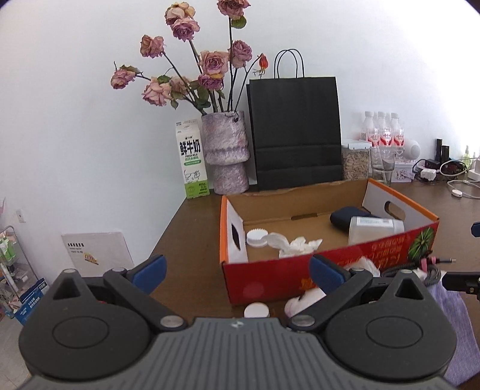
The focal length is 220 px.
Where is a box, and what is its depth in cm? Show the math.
Pixel: (189, 140)
Endpoints: (186, 120), (197, 196)
Span in the image = √((197 - 186)² + (196 - 120)²) = 77 px
Physical span ≈ 23.1 cm
Depth = focal length × physical span / span in the image = 220 × 23.1 / 77 = 66.0 cm
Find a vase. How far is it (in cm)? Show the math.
Pixel: (225, 141)
Endpoints: (204, 155), (248, 150)
Span in the image = √((248 - 204)² + (155 - 150)²) = 44 px
Physical span ≈ 12.6 cm
Depth = focal length × physical span / span in the image = 220 × 12.6 / 44 = 63.0 cm
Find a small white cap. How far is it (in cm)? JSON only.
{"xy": [255, 310], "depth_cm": 23.8}
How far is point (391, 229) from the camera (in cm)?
24.9
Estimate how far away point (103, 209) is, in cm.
81.1
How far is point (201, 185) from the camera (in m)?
0.666
